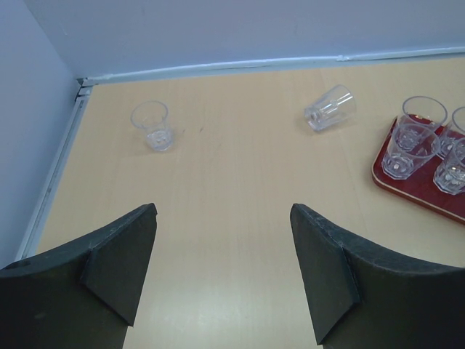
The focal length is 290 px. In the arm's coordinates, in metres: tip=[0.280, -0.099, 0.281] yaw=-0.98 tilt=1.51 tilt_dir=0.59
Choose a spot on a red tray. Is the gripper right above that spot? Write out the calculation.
Red tray: at (418, 189)
Spot straight below the gripper: (242, 310)
Offset right in the image ≈ 0.279 m
Offset up in the image ≈ 0.163 m
Image right, in the arm's axes = (cos(yaw), sin(yaw)) = (cos(-0.98), sin(-0.98)) = (0.557, -0.830)
Image up, in the arm's axes = (-sin(yaw), cos(yaw)) = (0.830, 0.557)
Move = offset right × image right + offset up × image up = 0.279 × (0.557, -0.830) + 0.163 × (0.830, 0.557) = (0.291, -0.141) m
New position = tip + move = (0.280, -0.099) + (0.291, -0.141) = (0.571, -0.240) m
Distance to move = √(0.291² + (-0.141)²) = 0.323 m
Lined up (within 0.02 m)? 0.323 ≥ 0.02, so no
